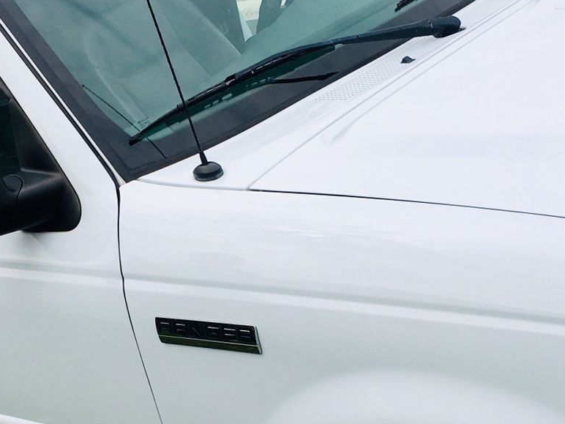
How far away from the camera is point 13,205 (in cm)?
235

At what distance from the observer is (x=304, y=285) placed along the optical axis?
2100 millimetres

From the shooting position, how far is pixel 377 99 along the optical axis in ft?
8.05

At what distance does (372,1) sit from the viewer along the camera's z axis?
2.98 m

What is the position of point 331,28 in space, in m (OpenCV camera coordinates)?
(0.12, -0.45, 2.87)

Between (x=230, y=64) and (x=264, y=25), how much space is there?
0.20 meters

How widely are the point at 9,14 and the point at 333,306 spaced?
43.0 inches

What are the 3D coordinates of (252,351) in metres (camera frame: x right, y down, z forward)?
(-0.06, 0.27, 2.22)

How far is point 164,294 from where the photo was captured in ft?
7.61

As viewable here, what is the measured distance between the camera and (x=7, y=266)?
261 cm

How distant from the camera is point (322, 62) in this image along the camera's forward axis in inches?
107

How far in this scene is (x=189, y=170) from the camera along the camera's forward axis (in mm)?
2394

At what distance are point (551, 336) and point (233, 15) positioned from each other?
1335mm

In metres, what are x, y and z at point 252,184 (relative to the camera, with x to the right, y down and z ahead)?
(-0.06, -0.05, 2.26)

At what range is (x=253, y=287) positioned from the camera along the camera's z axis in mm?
2175
